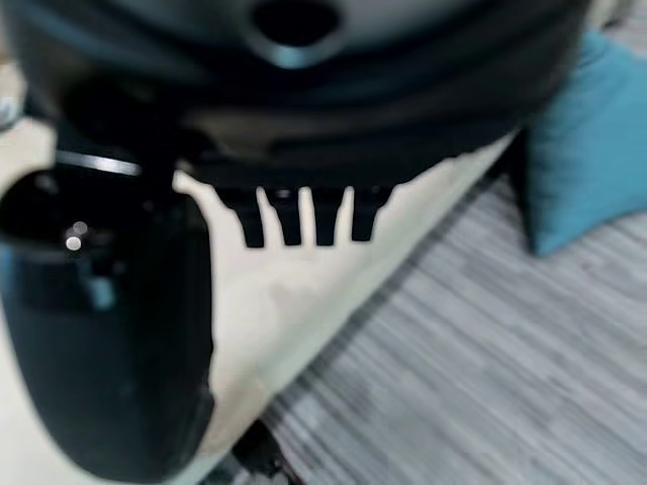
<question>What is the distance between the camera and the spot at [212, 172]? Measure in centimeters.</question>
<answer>7.5 cm</answer>
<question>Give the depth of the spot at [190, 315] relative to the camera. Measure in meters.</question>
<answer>0.086 m</answer>
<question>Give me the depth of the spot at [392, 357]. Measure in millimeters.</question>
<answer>601 mm</answer>
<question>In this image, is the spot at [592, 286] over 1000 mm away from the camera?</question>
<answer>no</answer>
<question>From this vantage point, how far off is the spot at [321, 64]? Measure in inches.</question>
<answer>1.7 in</answer>
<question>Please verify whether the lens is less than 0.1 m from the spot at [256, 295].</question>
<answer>no</answer>
